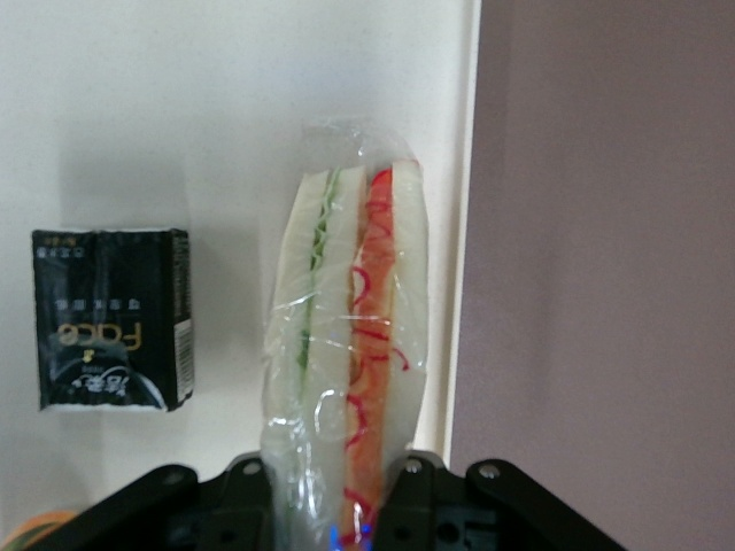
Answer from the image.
Q1. The point at x=304, y=443 — depth, in centimeters? Return JSON.
A1. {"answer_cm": 11.3}

Q2. Where in the image can you see the sandwich? Return JSON.
A2. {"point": [350, 333]}

Q3. Tell me how far into the scene the point at x=229, y=444 sits, measured from the camera. [centimeters] Return JSON.
A3. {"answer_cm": 20.3}

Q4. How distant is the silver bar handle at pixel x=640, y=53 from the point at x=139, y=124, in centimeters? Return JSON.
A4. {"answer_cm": null}

